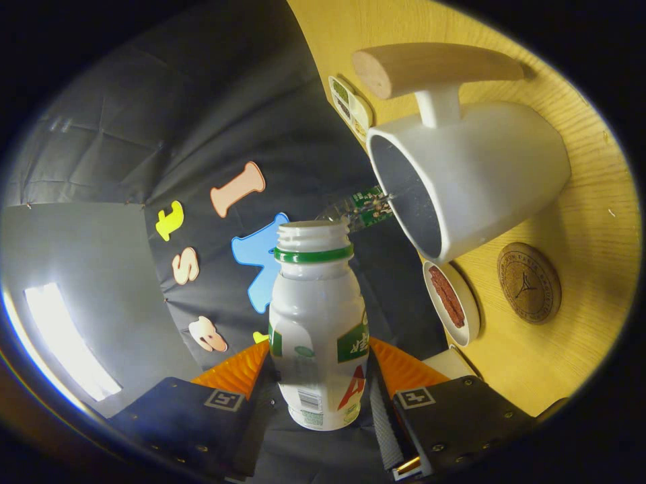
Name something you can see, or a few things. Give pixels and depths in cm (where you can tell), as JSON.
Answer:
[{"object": "round cork coaster", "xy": [528, 282]}, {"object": "wooden table", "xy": [587, 336]}, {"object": "white plastic bottle", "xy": [317, 323], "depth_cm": 9.1}, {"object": "wooden handle", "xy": [432, 67]}, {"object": "small white dish", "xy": [453, 304]}, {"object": "white cup", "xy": [479, 175]}]

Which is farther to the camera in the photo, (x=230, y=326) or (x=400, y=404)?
(x=230, y=326)

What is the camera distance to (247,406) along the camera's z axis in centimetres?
5.8

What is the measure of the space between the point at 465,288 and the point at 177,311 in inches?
46.90

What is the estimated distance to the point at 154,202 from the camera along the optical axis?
0.960 m

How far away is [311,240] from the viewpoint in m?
0.093

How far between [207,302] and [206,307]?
0.103ft

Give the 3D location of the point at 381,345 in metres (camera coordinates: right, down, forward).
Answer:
(0.036, 0.072, 0.117)

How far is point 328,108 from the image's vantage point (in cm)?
73.4

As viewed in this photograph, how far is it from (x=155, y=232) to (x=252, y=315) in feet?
2.545

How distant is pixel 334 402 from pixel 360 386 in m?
0.020

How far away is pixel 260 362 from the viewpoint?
0.098m

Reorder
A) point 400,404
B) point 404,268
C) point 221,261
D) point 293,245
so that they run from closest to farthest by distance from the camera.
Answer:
point 400,404 < point 293,245 < point 404,268 < point 221,261

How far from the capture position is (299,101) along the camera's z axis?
0.735 meters

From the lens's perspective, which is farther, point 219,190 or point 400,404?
point 219,190

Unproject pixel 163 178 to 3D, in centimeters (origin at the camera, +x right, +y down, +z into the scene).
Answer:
(-85.7, -40.3, 91.0)

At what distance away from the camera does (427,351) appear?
62.9 cm

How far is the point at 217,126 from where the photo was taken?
2.547 feet
